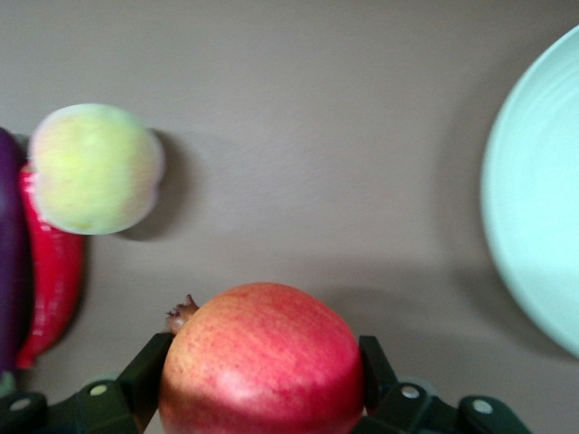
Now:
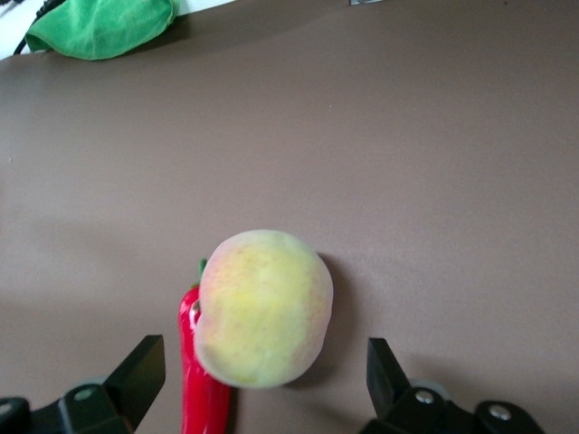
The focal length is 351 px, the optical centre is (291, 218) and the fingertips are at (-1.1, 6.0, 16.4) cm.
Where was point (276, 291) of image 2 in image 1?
[101, 154]
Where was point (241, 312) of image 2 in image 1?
[70, 170]
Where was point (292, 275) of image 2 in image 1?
[117, 141]
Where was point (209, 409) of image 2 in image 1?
[61, 258]
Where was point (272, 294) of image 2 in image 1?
[97, 156]
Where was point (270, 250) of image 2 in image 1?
[96, 121]
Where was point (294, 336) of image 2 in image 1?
[120, 190]
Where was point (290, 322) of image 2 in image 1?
[116, 178]
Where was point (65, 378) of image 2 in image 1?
out of view
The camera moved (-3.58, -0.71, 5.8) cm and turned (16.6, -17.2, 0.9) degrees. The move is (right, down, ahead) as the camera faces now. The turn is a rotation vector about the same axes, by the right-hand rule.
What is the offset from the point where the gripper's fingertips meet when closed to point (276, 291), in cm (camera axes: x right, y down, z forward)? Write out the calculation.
Match in image 1: (101, 154)
Lens distortion: small
Corrected for the turn = (101, 154) rotated by (-16.6, 17.2, -0.9) degrees = (223, 260)
Shift in x = 223 - 276 = -53 px
Pixels from centre = 223 - 291 = -68 px
Depth = (focal length × move right - pixels from centre × move ahead) / shift = (351 × (-3.58) - (-68) × 5.8) / (-53) = (-1256.58 - (-394.4)) / (-53) = -862.18 / (-53) = 16.3 cm
Right of the camera = (x - centre x) × depth / focal length = (276 - 291) × 16.3 / 351 = -0.7 cm
Down from the camera = (y - centre y) × depth / focal length = (291 - 218) × 16.3 / 351 = 3.4 cm
Offset = (right, down, depth) - fingertips = (-0.7, 3.4, 16.3) - (-1.1, 6.0, 16.4) = (0.4, -2.6, -0.1) cm
Between the fingers? no
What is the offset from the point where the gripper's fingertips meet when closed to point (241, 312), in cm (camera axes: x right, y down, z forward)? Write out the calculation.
Match in image 1: (70, 170)
Lens distortion: small
Corrected for the turn = (70, 170) rotated by (-16.6, 17.2, -0.9) degrees = (197, 275)
Shift in x = 197 - 241 = -44 px
Pixels from centre = 197 - 291 = -94 px
Depth = (focal length × move right - pixels from centre × move ahead) / shift = (351 × (-3.58) - (-94) × 5.8) / (-44) = (-1256.58 - (-545.2)) / (-44) = -711.38 / (-44) = 16.2 cm
Right of the camera = (x - centre x) × depth / focal length = (241 - 291) × 16.2 / 351 = -2.3 cm
Down from the camera = (y - centre y) × depth / focal length = (312 - 218) × 16.2 / 351 = 4.3 cm
Offset = (right, down, depth) - fingertips = (-2.3, 4.3, 16.2) - (-1.1, 6.0, 16.4) = (-1.2, -1.7, -0.2) cm
Between the fingers? maybe
